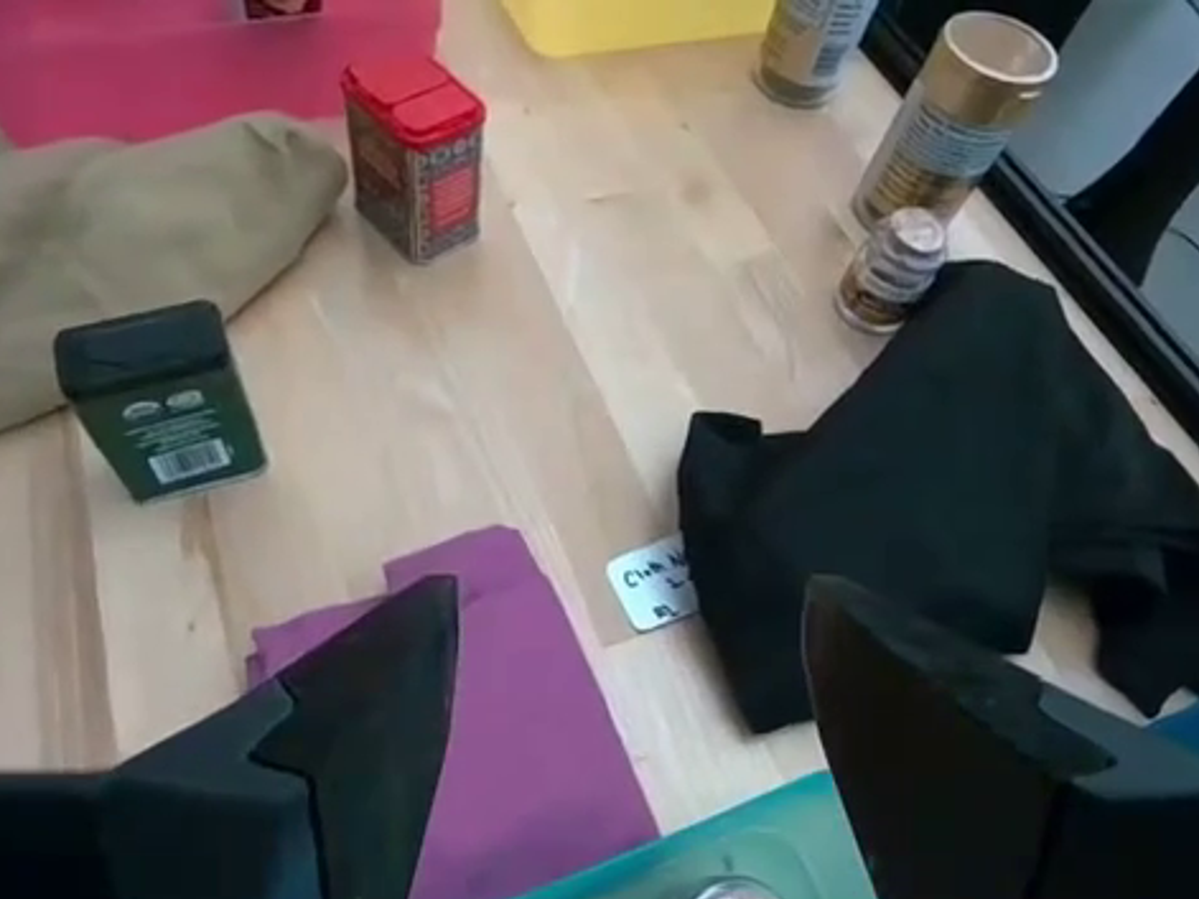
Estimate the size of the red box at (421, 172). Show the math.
Real size ~ 9.6 cm
Edges: (408, 56), (431, 258)
Size in the image = sqrt((431 - 408)**2 + (258 - 56)**2) = 203 px
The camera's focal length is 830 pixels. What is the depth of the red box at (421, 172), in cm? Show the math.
Distance = focal length * real size / size in the image = 830 * 9.6 / 203 = 39.3 cm
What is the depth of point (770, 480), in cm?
33.7
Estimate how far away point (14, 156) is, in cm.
40.7
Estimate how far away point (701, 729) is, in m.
0.33
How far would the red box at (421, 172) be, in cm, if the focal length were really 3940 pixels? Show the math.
Distance = focal length * real size / size in the image = 3940 * 9.6 / 203 = 186.3 cm
